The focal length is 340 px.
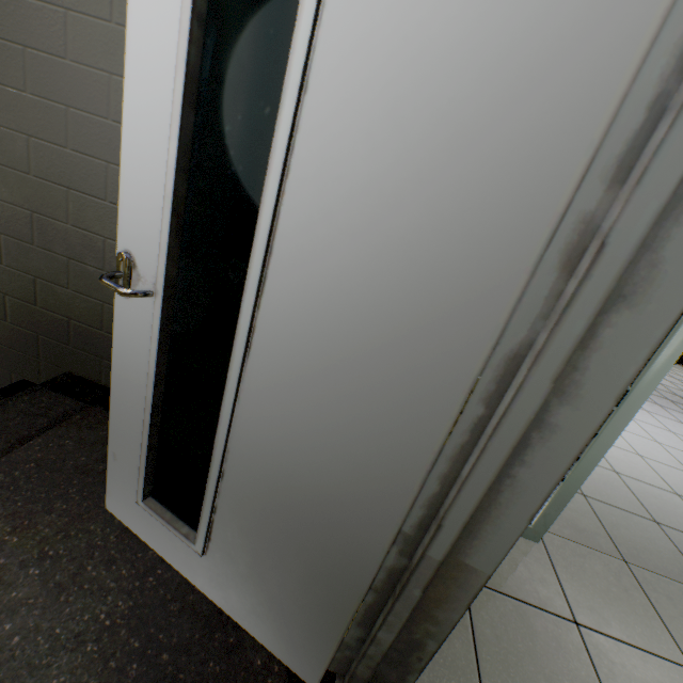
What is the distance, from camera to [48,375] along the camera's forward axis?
78.8 inches

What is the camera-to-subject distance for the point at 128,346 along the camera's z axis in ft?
3.36

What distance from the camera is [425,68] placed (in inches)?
21.0

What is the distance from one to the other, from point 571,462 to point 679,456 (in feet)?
13.7

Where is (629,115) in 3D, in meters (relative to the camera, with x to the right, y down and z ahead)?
(0.42, -0.33, 0.50)

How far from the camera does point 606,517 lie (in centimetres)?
222

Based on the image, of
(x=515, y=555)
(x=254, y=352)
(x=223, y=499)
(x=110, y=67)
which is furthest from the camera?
(x=515, y=555)

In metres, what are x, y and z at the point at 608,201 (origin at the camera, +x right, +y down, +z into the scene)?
(0.42, -0.22, 0.54)

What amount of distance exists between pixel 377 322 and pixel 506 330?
240mm

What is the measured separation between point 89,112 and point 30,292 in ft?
3.28

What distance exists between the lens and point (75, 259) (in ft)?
5.60

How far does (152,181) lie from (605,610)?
2.47 m

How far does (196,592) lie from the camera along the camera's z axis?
1.17 meters

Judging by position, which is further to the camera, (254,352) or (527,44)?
(254,352)

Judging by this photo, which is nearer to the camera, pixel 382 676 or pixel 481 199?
pixel 481 199

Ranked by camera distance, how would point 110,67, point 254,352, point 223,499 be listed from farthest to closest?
1. point 110,67
2. point 223,499
3. point 254,352

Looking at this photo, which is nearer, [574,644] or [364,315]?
[364,315]

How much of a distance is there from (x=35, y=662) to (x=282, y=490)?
2.69 feet

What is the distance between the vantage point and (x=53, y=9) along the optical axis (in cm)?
134

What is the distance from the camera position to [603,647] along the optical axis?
1423 millimetres

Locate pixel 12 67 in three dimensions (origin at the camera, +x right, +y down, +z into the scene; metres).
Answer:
(-1.40, -1.16, 1.45)

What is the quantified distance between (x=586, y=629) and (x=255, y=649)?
1412 millimetres

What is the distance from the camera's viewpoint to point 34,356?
77.8 inches
